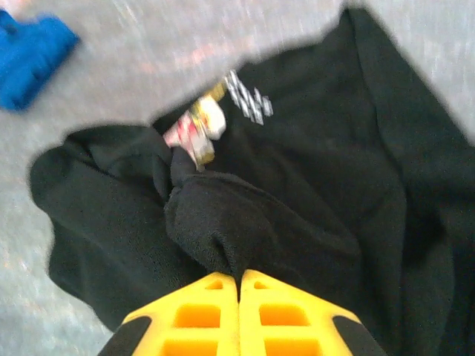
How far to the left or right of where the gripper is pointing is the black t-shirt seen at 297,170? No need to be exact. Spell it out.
Right five centimetres
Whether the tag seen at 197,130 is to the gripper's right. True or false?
False
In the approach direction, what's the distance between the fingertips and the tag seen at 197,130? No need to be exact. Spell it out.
Twenty-two centimetres
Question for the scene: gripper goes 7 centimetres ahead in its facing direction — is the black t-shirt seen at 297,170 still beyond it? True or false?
True
